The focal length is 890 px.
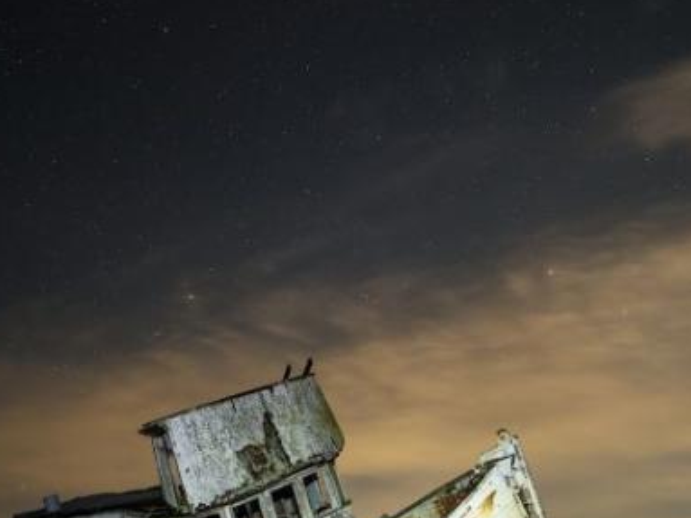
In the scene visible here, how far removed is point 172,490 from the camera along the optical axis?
36.1 feet

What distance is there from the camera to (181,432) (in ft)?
36.5

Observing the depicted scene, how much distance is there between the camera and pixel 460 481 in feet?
41.6

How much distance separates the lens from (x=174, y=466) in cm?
1103

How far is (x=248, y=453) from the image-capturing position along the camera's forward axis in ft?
37.8

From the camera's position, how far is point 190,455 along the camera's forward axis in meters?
11.1

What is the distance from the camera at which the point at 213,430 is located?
11419mm

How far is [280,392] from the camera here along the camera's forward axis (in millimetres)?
12281

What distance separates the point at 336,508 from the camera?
12.1 meters

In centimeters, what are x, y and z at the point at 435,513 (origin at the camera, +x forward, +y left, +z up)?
(1372, -140, -410)
